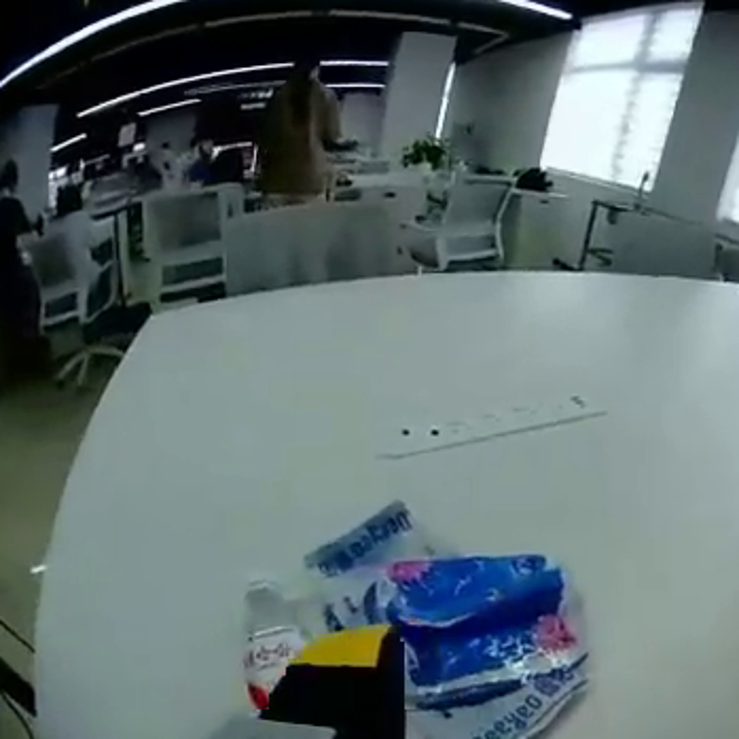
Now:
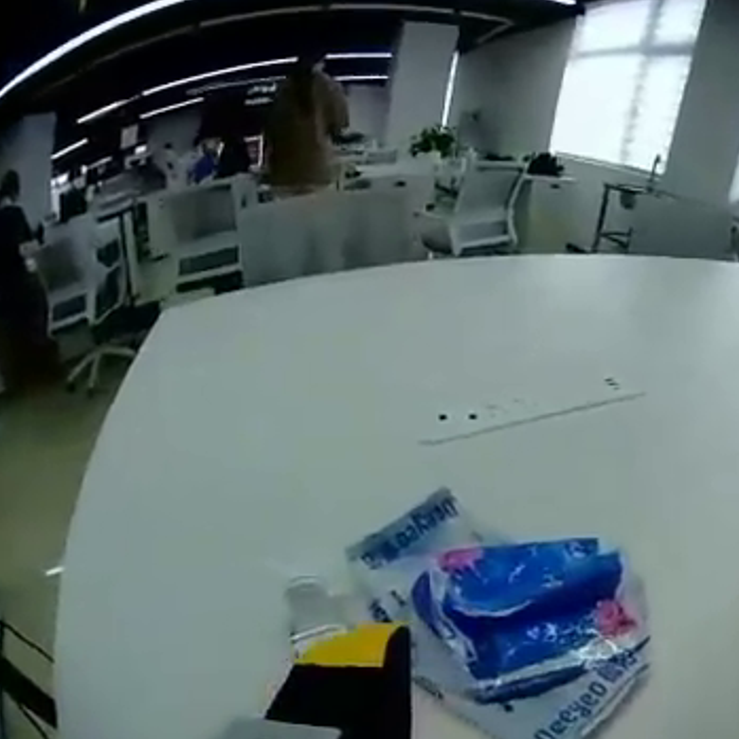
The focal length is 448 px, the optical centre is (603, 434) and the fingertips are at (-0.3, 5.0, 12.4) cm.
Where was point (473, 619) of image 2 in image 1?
[417, 628]
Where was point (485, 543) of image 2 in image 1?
[435, 556]
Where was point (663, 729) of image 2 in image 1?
out of view
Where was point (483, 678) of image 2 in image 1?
[423, 685]
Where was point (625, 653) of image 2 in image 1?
[564, 668]
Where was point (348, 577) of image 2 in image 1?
[305, 583]
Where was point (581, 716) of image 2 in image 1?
[515, 727]
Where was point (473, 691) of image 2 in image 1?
[414, 697]
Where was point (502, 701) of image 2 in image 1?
[442, 709]
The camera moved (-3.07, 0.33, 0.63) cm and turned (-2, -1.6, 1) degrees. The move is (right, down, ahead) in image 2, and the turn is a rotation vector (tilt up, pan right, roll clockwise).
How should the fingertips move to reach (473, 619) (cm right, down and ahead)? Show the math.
In image 1: (417, 628)
Lens distortion: too large to triangulate
Estimated depth: about 25.4 cm
Right of the camera: about -8.1 cm
Down from the camera: about 11.5 cm
Offset = (right, down, depth) - fingertips = (-8.1, 11.5, 25.4) - (-0.3, 5.0, 12.4) = (-7.8, 6.5, 13.0) cm
Would closing now pinch that exact spot? no
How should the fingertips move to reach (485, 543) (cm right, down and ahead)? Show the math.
In image 1: (435, 556)
Lens distortion: too large to triangulate
Estimated depth: about 33.2 cm
Right of the camera: about -9.1 cm
Down from the camera: about 8.4 cm
Offset = (right, down, depth) - fingertips = (-9.1, 8.4, 33.2) - (-0.3, 5.0, 12.4) = (-8.8, 3.4, 20.8) cm
Would closing now pinch that exact spot? no
